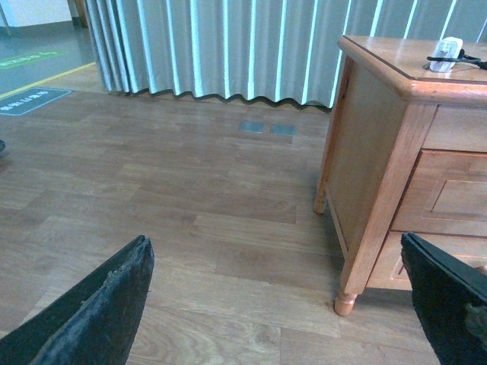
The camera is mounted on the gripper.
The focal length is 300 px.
Judging by the wrist camera, the tool tip reaches alignment with the charger near (449, 54) by moving up.
Measured along the approach axis, the fingertips are short of the charger near (449, 54) by 13.5 inches.
To be in line with the charger near (449, 54), the fingertips should slide 10.1 inches to the right.
